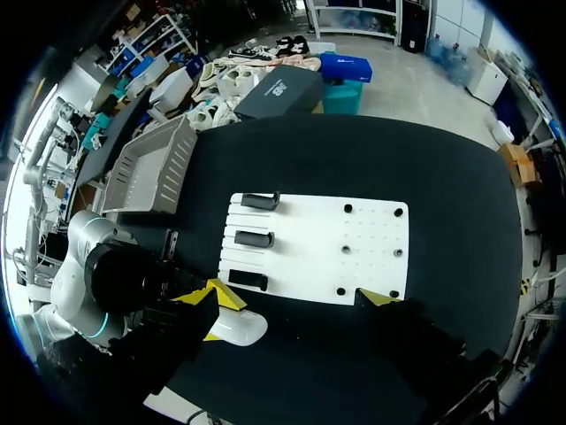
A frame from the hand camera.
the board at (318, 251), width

0.161 metres.

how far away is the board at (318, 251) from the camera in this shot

0.267 metres.

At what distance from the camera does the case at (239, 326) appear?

0.124 metres.

